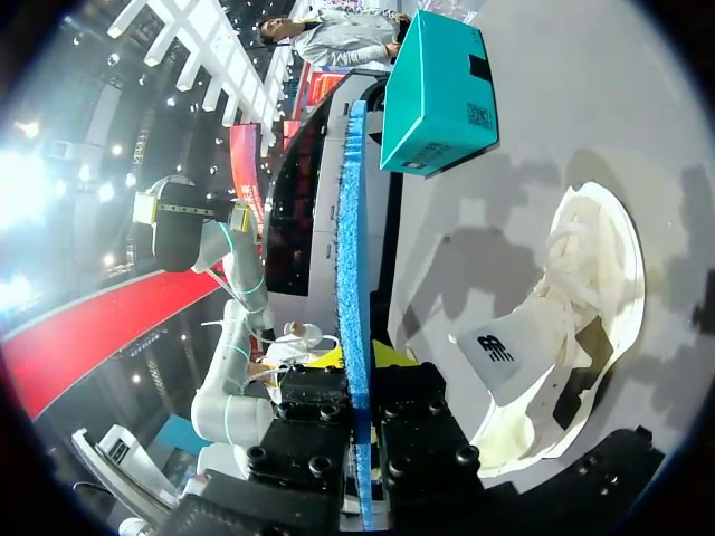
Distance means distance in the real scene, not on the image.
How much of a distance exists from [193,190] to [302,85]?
19.808 feet

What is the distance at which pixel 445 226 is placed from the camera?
529mm

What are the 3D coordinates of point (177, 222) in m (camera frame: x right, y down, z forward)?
(-0.223, -0.041, 0.218)

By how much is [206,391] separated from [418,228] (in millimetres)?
736

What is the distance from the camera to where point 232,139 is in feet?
14.00

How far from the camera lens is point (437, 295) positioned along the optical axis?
1.801ft

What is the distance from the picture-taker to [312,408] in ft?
0.21

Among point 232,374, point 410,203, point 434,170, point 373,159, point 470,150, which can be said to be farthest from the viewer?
point 373,159

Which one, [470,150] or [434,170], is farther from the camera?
[434,170]

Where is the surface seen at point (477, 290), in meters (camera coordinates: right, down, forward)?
(0.200, 0.059, 0.378)

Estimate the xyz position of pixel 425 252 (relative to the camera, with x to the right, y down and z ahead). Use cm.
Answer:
(17.5, -1.2, 65.4)

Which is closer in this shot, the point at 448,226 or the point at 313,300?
the point at 448,226

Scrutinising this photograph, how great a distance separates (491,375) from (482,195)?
1.164 feet

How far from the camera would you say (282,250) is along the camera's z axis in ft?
8.75

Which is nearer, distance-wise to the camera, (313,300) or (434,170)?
(434,170)

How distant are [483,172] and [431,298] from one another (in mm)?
337

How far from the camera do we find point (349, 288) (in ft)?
0.20

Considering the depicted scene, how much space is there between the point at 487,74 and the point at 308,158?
2.50 metres

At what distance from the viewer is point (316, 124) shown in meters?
2.43

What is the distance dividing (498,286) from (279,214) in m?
2.62

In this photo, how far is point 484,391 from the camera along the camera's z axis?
30.4cm

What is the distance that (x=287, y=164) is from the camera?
250.2 cm

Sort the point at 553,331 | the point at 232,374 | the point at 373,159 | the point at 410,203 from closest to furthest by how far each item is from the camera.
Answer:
the point at 553,331 → the point at 232,374 → the point at 410,203 → the point at 373,159
